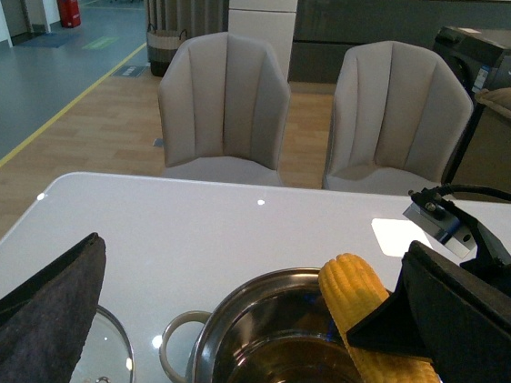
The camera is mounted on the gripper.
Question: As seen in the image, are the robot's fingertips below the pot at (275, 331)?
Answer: no

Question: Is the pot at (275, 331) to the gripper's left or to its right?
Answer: right

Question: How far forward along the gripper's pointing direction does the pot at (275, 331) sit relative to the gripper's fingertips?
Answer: 6.8 inches

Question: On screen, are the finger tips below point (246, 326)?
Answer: no

